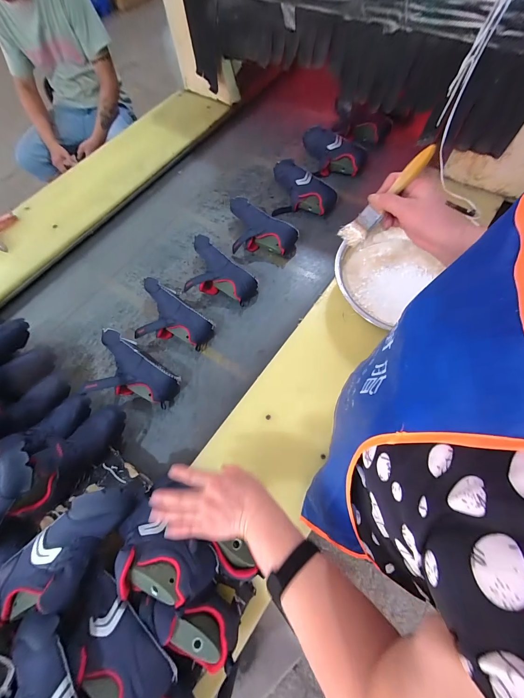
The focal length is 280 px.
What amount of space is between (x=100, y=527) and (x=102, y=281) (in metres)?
0.716

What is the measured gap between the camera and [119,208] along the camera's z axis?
1010mm

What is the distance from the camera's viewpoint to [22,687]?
1.156ft

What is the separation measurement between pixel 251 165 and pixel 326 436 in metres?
1.030

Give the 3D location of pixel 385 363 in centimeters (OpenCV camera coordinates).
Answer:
(12.6, 1.5, 28.6)

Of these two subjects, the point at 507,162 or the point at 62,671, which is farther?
the point at 507,162

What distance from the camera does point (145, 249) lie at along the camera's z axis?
930 millimetres

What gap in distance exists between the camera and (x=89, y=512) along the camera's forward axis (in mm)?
460

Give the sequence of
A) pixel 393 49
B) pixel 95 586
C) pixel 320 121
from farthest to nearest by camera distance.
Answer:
1. pixel 320 121
2. pixel 393 49
3. pixel 95 586

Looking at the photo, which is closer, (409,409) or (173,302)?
(409,409)

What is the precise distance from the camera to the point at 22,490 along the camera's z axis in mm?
485

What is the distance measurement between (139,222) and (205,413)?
78.6 cm

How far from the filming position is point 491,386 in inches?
6.28

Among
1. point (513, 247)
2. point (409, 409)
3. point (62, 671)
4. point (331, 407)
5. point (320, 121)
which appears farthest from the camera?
point (320, 121)

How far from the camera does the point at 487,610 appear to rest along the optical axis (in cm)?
12.5

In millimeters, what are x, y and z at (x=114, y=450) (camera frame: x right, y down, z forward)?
(-328, 225, 625)

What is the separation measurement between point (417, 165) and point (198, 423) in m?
0.637

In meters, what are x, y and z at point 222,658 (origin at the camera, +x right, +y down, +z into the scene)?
(-0.057, 0.446, 0.405)

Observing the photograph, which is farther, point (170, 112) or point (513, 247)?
point (170, 112)

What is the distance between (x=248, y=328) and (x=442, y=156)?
0.785 meters

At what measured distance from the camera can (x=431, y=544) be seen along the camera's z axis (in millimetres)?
163

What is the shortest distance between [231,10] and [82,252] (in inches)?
39.94

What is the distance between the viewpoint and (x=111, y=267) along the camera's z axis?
0.946 m
